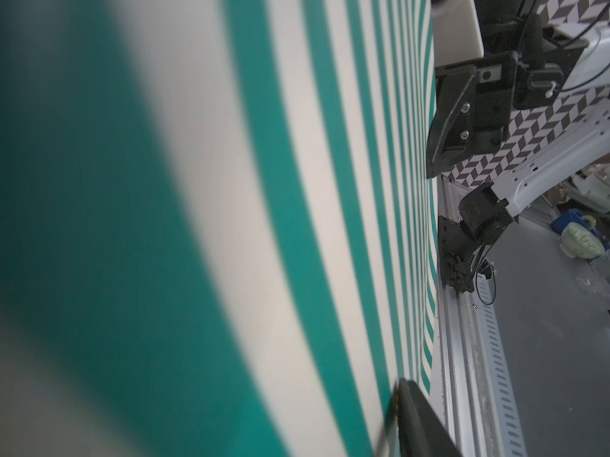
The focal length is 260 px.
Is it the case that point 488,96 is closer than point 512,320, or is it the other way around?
point 488,96

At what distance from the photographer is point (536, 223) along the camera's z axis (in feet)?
2.24

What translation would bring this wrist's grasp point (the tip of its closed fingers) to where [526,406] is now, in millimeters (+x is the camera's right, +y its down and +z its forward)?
(330, 200, 259)

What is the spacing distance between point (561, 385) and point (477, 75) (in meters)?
0.52

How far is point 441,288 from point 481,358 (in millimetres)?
117

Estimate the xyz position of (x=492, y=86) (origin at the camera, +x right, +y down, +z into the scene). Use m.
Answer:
(0.139, -0.098, 0.182)

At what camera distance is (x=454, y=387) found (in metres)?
0.35

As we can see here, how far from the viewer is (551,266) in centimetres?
58.2

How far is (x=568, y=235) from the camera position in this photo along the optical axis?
0.59 meters

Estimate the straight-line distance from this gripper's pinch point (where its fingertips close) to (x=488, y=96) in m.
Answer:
0.22

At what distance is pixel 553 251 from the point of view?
0.62m

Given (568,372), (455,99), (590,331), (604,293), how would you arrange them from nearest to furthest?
(455,99) → (568,372) → (590,331) → (604,293)

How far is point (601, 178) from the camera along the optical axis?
2.511 ft

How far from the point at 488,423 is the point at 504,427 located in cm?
2.6

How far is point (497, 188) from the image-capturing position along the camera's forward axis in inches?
15.87

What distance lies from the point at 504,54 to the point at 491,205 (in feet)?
0.98

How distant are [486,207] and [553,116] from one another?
0.878ft

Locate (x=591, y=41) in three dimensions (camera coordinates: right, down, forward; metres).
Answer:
(0.281, -0.173, 0.235)

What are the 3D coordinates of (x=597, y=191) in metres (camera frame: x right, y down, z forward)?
(0.968, -0.117, 0.771)

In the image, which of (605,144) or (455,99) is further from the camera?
(605,144)

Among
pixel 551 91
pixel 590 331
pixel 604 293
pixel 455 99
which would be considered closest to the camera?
pixel 455 99

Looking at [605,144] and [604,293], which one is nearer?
[605,144]

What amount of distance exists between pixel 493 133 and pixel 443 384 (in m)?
0.32

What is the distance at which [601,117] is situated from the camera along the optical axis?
0.32 metres

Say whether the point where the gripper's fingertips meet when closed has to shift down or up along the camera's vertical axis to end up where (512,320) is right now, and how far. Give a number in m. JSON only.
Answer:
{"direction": "down", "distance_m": 0.107}

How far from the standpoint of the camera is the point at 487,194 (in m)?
0.41
